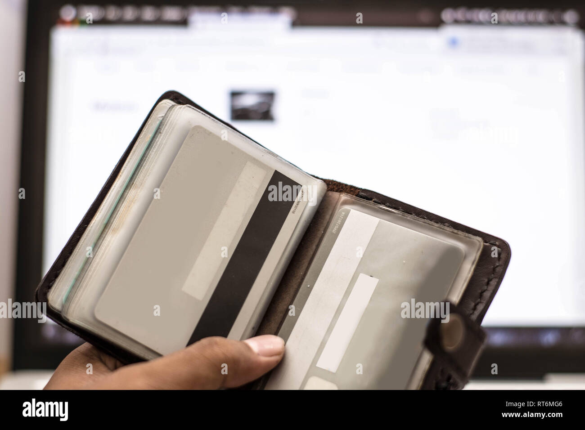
The maximum extent of the dark brown leather wallet is roughly 6.8 inches.
Out of the card holder and the credit card at <207, 247>, the one that is bigger in person is the card holder.
The distance of the dark brown leather wallet at <352, 305> from the credit card at <207, 247> is about 2.4 inches.
